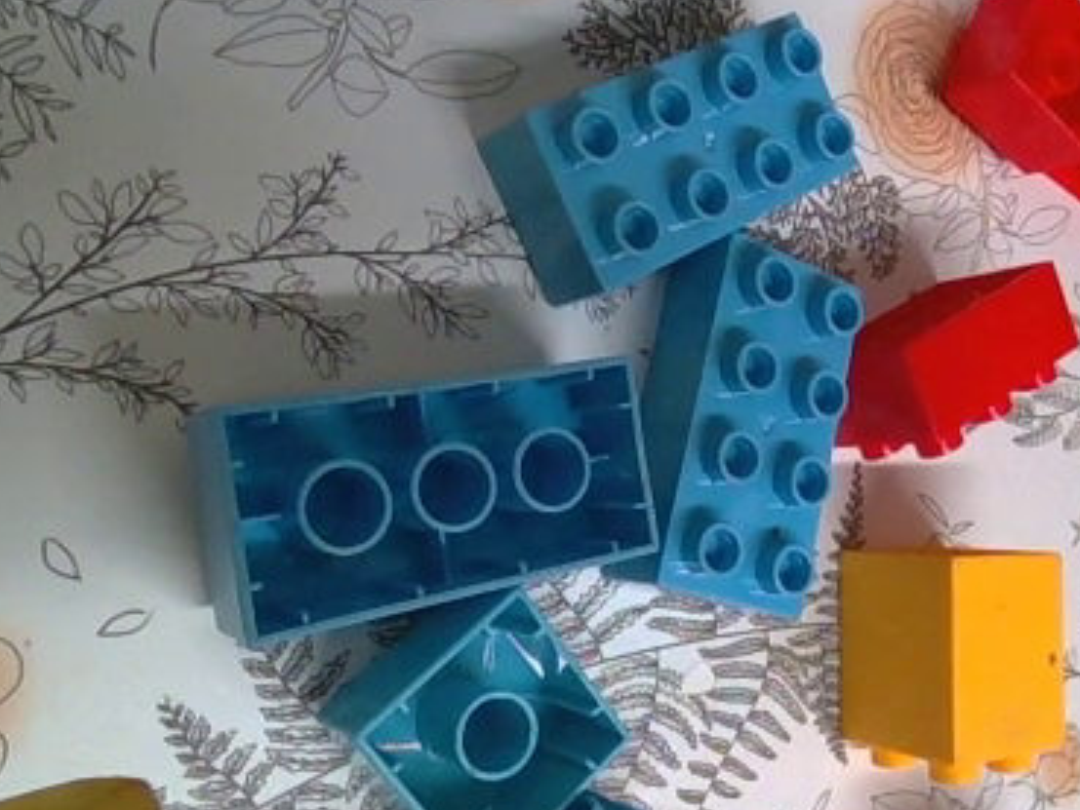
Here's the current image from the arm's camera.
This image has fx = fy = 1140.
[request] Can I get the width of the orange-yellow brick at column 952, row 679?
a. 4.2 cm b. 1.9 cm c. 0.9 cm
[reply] a
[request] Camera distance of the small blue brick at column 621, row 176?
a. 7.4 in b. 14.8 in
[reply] a
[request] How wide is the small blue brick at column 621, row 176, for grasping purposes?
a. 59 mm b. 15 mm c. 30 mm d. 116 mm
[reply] c
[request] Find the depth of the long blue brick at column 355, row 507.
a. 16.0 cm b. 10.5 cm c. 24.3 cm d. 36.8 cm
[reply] a
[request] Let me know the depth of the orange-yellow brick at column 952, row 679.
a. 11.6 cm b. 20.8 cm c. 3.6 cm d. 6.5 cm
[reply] b
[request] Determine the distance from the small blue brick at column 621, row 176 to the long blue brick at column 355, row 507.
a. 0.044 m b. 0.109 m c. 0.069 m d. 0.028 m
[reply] c
